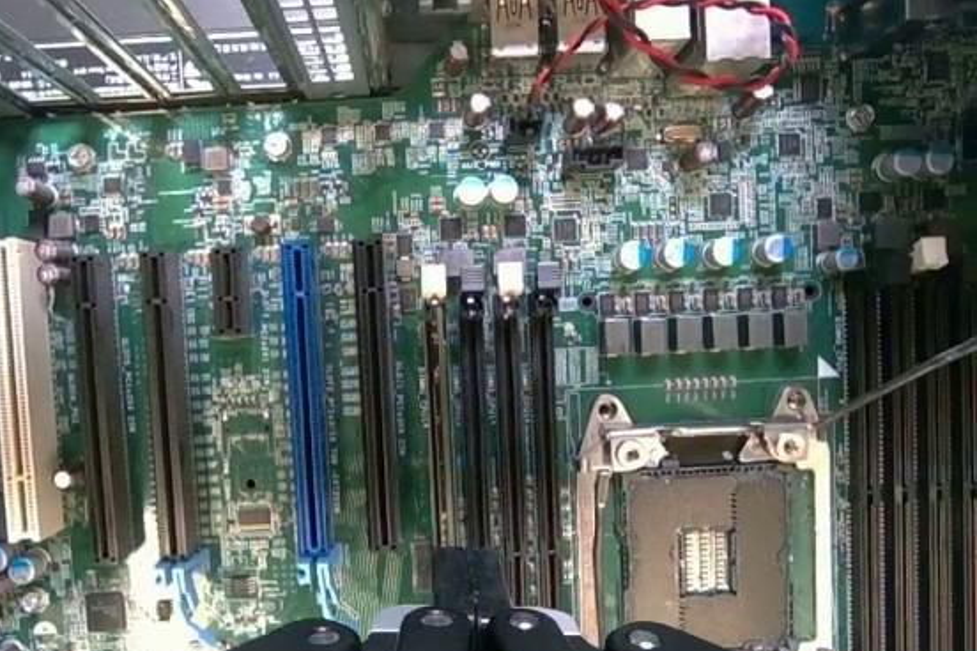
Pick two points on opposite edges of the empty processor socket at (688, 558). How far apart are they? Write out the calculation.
Actual span ≈ 4.9 cm
Opposite edges: (627, 558), (788, 558)
Span in pixels = 788 − 627 = 161 px
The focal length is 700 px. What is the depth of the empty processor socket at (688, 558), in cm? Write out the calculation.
Depth = focal length × actual span / span in pixels = 700 × 4.9 / 161 = 21.3 cm
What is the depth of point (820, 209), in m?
0.20
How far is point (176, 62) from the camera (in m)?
0.18
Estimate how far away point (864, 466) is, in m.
0.20
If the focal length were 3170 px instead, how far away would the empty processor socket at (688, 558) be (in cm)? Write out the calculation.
Depth = focal length × actual span / span in pixels = 3170 × 4.9 / 161 = 96.5 cm
